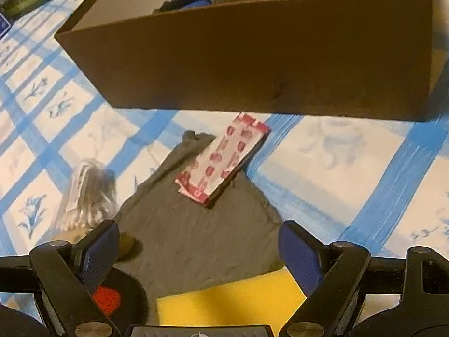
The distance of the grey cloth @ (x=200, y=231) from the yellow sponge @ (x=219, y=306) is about 8.0 cm.
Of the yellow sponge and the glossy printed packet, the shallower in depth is the yellow sponge.
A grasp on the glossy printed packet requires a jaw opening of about 3.1 cm.
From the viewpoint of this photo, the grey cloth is 26.8 cm away.
